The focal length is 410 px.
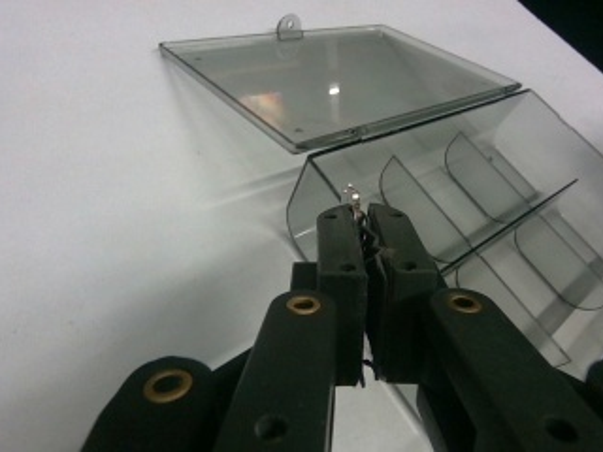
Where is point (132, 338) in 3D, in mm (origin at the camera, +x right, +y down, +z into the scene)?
(-57, 38, 142)

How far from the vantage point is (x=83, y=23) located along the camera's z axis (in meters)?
0.222

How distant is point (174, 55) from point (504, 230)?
0.190 meters

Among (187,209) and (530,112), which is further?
(530,112)

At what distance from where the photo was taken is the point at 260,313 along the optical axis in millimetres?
161

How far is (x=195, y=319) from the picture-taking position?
15.2cm

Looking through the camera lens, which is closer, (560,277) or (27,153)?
(27,153)

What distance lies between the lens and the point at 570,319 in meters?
0.209

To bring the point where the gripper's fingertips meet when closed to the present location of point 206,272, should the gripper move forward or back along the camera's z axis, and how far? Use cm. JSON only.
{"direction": "forward", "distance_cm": 5.1}

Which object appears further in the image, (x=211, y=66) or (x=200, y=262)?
(x=211, y=66)

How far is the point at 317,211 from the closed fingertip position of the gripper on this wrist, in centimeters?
4.9

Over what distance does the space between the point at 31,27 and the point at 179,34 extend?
73 mm

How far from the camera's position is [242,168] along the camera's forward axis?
0.199m

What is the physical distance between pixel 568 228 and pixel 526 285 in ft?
0.231

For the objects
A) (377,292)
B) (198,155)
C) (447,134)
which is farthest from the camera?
(447,134)

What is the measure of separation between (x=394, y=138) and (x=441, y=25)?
9.81 inches

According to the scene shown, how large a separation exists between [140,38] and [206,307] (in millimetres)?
162

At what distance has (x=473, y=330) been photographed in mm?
64

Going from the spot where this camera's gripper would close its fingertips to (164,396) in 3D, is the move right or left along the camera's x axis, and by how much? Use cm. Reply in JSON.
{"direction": "left", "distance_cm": 3.4}

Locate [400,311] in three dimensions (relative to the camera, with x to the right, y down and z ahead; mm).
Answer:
(19, 16, 78)

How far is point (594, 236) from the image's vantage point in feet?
0.825

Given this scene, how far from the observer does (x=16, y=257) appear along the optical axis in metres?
0.145

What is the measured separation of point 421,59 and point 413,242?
0.270m

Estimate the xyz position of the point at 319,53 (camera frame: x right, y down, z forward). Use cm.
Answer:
(1.2, -11.7, 27.6)

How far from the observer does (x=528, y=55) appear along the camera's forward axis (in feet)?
1.310

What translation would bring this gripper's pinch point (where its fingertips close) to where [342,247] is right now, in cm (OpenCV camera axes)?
(-0.6, -0.3, -2.7)

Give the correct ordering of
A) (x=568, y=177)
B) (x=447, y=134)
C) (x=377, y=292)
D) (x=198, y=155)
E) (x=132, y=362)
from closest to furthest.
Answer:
(x=377, y=292) < (x=132, y=362) < (x=198, y=155) < (x=447, y=134) < (x=568, y=177)
